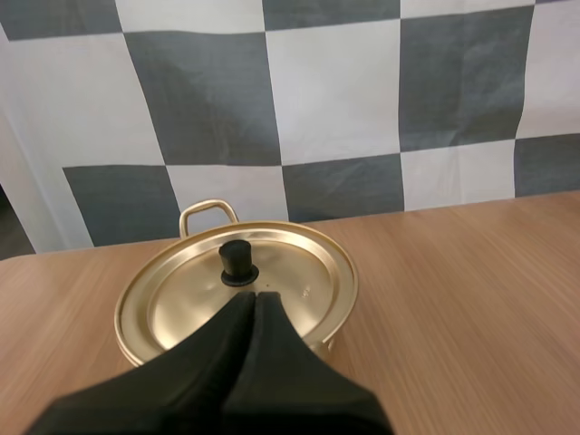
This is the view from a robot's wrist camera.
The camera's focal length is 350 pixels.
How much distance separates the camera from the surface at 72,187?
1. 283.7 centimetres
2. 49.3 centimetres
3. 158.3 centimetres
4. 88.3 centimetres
2
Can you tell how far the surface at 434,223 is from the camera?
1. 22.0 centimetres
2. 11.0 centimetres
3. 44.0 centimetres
3
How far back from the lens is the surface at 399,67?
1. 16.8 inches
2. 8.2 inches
1
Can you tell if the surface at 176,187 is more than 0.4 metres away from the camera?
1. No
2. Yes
2
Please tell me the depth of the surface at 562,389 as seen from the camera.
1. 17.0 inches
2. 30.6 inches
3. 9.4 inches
3
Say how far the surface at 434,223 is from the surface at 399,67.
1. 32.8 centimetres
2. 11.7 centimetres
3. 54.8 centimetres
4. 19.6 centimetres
4
